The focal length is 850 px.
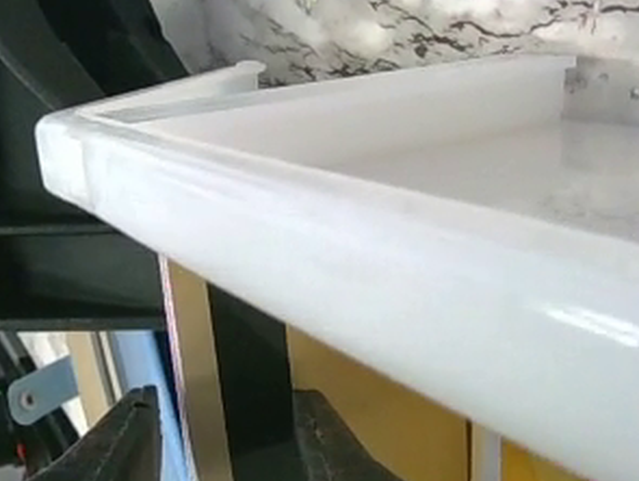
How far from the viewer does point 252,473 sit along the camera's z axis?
5.45 inches

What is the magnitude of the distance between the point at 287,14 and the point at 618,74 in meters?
0.10

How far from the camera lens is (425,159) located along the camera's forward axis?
117 millimetres

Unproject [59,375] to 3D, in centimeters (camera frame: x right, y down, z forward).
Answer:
(-13.0, 6.7, 41.2)

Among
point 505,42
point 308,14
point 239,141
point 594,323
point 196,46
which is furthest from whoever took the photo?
point 196,46

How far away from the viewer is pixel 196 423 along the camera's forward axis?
0.435 feet

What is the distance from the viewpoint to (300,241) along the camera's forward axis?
0.240 feet

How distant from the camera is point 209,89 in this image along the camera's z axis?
0.14 metres

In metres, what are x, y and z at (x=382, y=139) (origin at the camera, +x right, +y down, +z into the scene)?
(0.009, -0.014, 0.121)

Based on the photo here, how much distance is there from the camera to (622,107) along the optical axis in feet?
0.43

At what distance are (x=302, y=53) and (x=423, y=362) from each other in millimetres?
150

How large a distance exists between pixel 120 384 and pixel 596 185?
28.0 cm

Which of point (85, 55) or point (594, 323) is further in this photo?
point (85, 55)

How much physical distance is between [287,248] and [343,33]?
0.399 ft

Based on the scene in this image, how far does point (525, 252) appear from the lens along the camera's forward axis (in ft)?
0.18

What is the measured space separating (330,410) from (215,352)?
2.0cm

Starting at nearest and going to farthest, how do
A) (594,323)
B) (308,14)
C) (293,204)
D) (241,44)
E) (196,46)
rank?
(594,323) → (293,204) → (308,14) → (241,44) → (196,46)

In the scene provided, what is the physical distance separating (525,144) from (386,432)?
0.188 ft

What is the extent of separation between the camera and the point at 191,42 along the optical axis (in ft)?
0.83

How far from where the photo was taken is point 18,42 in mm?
176

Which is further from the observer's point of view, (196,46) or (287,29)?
(196,46)

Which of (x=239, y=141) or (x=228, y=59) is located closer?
(x=239, y=141)

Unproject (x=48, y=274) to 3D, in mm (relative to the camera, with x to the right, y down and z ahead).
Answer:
(-64, 8, 198)
